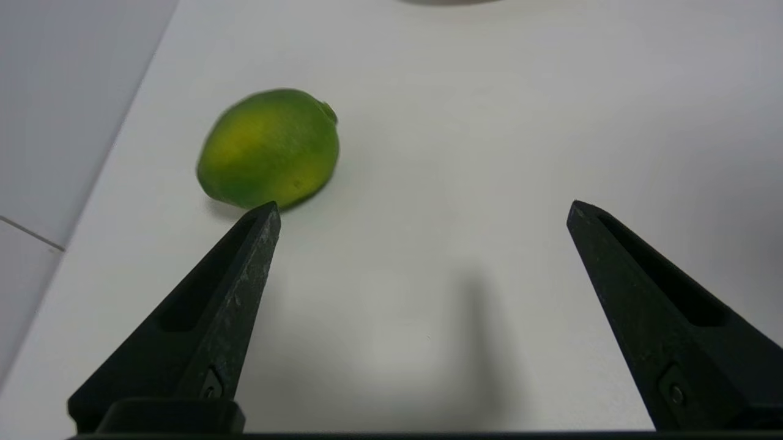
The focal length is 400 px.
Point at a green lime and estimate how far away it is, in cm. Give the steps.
Pixel: (268, 148)
Opposite edges: (202, 149), (339, 149)
Size in the image = 339 − 202 = 137 px
Real size ≈ 7.8 cm
Depth = focal length × real size ÷ size in the image = 400 × 7.8 ÷ 137 = 22.8 cm
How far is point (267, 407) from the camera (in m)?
0.190
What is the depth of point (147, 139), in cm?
33.1
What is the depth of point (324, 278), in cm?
22.0
